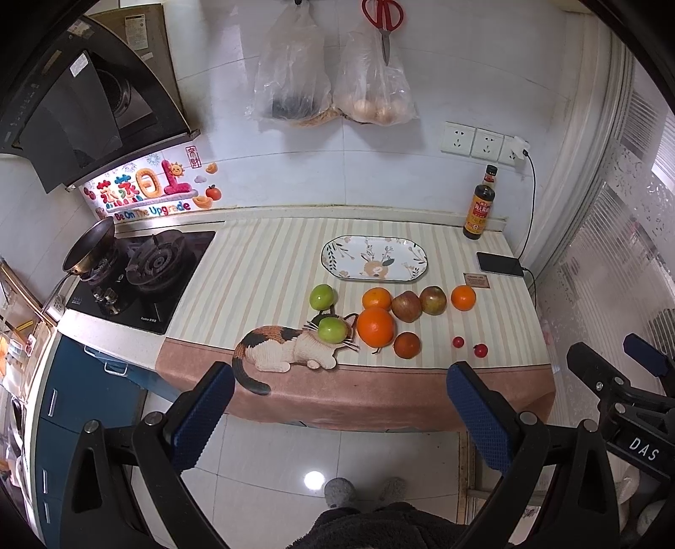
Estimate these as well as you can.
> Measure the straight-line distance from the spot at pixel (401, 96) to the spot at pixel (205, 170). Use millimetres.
627 millimetres
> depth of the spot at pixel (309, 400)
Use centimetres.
47.8 centimetres
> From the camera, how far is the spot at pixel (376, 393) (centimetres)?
47.8 centimetres
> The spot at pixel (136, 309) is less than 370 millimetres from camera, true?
no
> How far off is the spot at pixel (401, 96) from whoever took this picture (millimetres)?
422 millimetres
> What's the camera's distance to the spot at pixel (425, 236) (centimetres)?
75.5 centimetres
